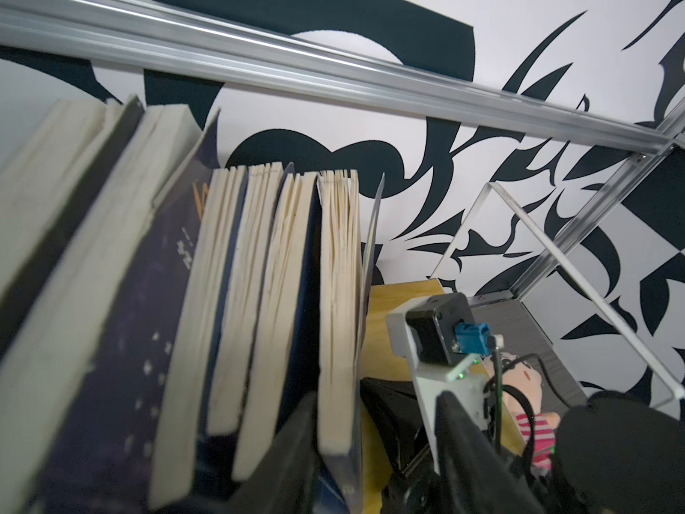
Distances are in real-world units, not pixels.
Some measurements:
What is the distance between the point at [292, 253] and the point at [504, 204], measured point to point? Roughly is fine. Answer: 49 cm
How much farther from the viewer is the point at [504, 204] than the point at [329, 44]? Roughly is fine. Answer: 24 cm
How far is the point at [579, 309] from where the picture was taken? Roughly is fine. Answer: 62 cm
which is deeper the point at [247, 242] or the point at [605, 282] Answer: The point at [605, 282]
29 cm: is the point at [292, 253] farther than that from the camera? Answer: No
Distance of the point at [180, 36] from the lens? Roughly is fine. Answer: 19 cm
